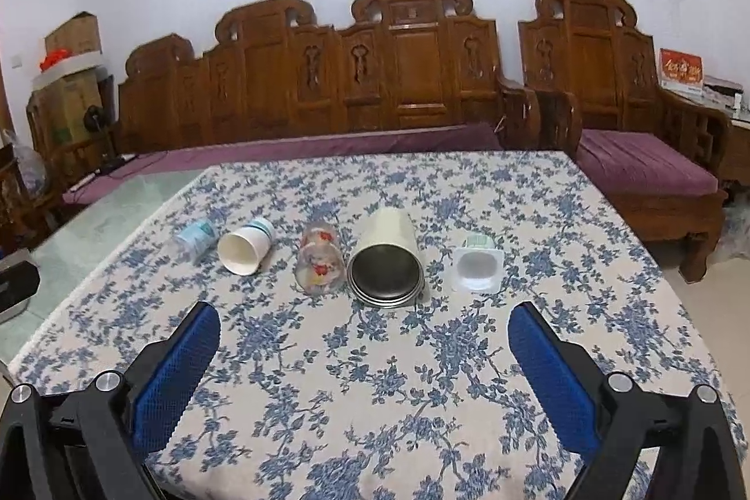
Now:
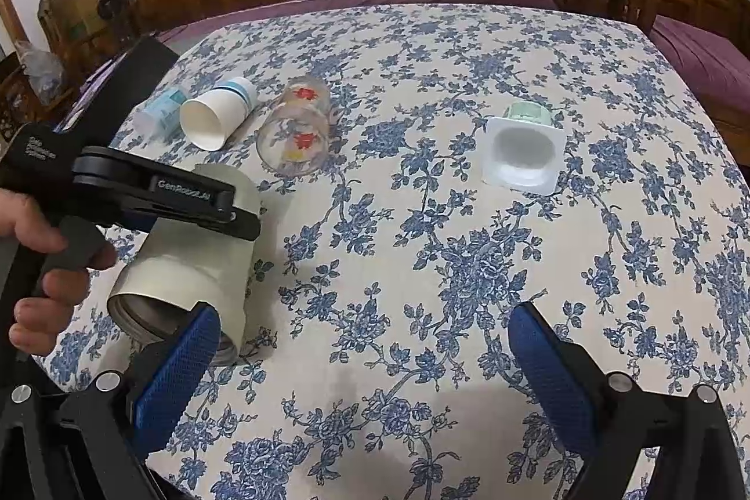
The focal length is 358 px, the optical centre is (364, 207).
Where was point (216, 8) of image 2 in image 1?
[195, 140]
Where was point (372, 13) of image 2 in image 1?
[350, 163]
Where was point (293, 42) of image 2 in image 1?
[288, 188]
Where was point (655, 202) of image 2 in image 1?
[572, 285]
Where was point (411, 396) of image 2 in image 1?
[430, 415]
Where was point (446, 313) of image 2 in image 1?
[441, 367]
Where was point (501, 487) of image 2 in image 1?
[500, 457]
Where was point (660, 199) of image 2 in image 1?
[576, 282]
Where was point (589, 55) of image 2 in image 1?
[522, 188]
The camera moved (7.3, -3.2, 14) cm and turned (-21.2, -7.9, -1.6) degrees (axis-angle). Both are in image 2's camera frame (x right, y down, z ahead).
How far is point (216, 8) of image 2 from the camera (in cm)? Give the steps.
Match in image 1: (195, 140)
Lens distortion: too large to triangulate
Estimated depth: about 144.9 cm
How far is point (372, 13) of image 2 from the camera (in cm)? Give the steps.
Match in image 1: (350, 163)
Lens distortion: too large to triangulate
Estimated depth: about 63.5 cm
